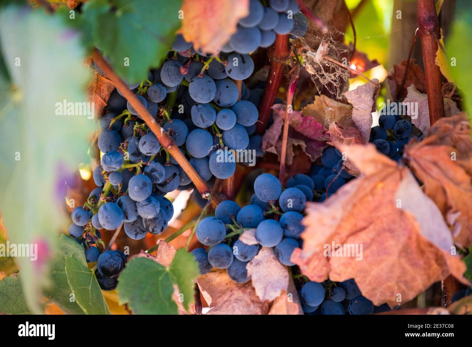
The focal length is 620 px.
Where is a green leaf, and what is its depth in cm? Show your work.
Pixel: (61, 275)
Edge pixels: (61, 309), (68, 236)
Apparent size = √((68 - 61)² + (309 - 236)²) = 73 px
Real size ≈ 3.7 cm
Distance = focal length × real size / apparent size = 620 × 3.7 / 73 = 31.4 cm
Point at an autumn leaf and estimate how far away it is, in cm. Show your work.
Pixel: (379, 233)
Edge pixels: (312, 202), (462, 280)
Apparent size = √((462 - 312)² + (280 - 202)²) = 169 px
Real size ≈ 7.4 cm
Distance = focal length × real size / apparent size = 620 × 7.4 / 169 = 27.1 cm
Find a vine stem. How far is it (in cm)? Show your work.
Pixel: (155, 127)
Edge pixels: (94, 51), (217, 204)
Apparent size = √((217 - 94)² + (204 - 51)²) = 196 px
Real size ≈ 9.1 cm
Distance = focal length × real size / apparent size = 620 × 9.1 / 196 = 28.8 cm
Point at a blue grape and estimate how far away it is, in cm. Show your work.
Pixel: (245, 39)
Edge pixels: (231, 45), (260, 33)
Apparent size = √((260 - 231)² + (45 - 33)²) = 31 px
Real size ≈ 1.4 cm
Distance = focal length × real size / apparent size = 620 × 1.4 / 31 = 28.0 cm
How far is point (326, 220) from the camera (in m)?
0.26
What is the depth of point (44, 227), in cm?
25.5
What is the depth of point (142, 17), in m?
0.26
